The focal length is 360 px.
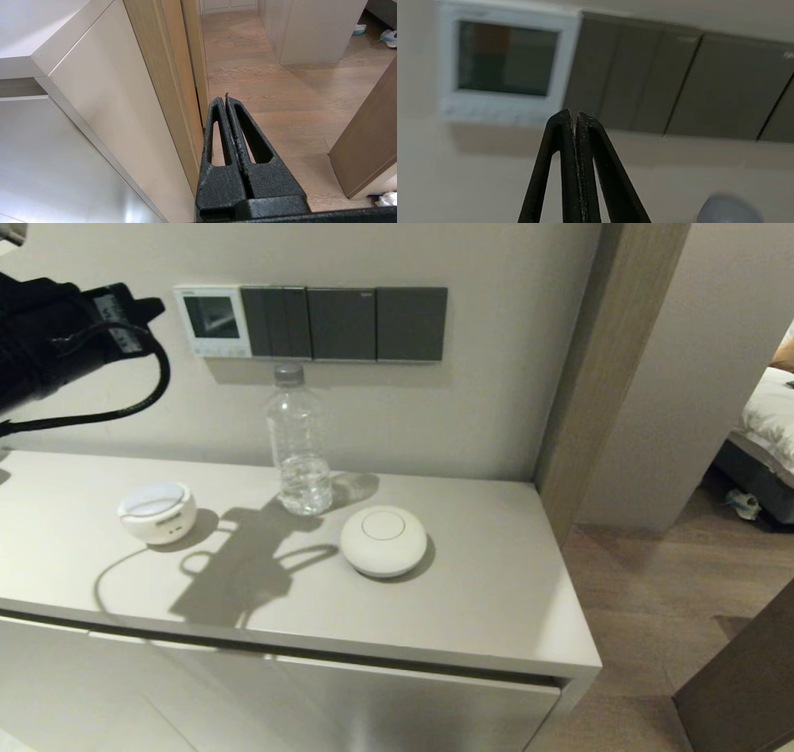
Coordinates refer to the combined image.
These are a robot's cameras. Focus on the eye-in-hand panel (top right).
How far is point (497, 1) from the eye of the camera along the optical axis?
211mm

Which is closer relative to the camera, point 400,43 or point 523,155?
point 400,43

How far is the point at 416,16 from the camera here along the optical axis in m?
0.212

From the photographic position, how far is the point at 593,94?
0.256m

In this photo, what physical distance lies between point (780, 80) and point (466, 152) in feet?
0.800

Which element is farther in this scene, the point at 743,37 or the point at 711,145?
the point at 711,145

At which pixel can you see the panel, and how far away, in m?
(504, 59), 0.225 m

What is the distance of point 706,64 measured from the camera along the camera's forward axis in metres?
0.263

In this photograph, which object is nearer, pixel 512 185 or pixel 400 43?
pixel 400 43

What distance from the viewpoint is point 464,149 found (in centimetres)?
27.4

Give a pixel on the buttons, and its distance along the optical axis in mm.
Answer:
(495, 112), 243 mm

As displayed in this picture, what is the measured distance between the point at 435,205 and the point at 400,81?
124 mm

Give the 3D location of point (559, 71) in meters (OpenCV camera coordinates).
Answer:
(-0.025, -0.026, 0.238)

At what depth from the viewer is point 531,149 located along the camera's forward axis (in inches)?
11.30

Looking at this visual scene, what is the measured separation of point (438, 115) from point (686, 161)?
8.41 inches

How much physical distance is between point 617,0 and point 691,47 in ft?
0.198

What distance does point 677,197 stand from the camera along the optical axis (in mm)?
352

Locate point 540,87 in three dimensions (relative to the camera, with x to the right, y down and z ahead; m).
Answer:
(-0.038, -0.016, 0.240)

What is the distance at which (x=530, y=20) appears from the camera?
0.708 feet
